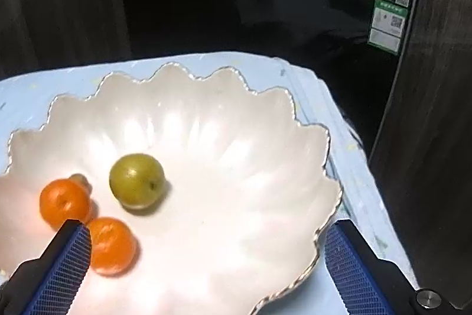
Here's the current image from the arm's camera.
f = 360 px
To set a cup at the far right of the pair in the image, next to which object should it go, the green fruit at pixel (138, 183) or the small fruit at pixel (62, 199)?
the green fruit

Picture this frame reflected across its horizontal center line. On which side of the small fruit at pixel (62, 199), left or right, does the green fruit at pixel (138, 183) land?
right

